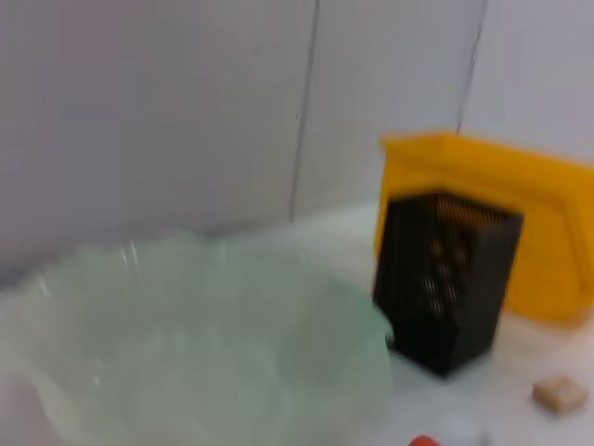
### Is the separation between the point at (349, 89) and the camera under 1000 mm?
Yep.

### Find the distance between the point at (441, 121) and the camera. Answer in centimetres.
90.4 cm.

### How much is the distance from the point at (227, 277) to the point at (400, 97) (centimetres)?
47.1 cm.

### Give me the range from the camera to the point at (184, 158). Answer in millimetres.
539 mm.

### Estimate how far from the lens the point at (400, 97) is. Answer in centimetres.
78.3 cm.

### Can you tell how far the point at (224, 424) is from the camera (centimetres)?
33.6 cm.

